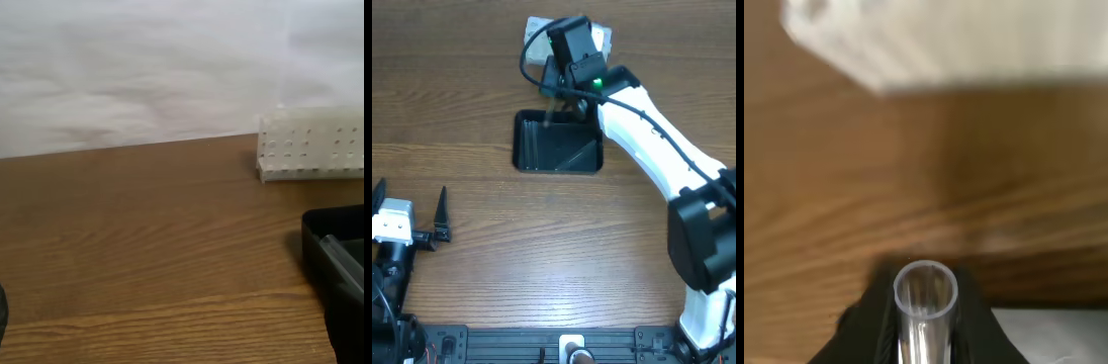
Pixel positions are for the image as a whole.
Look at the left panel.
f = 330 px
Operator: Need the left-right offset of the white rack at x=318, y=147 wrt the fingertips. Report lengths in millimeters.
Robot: 196 mm right
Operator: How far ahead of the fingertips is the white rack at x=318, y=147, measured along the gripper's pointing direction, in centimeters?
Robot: 38.2 cm
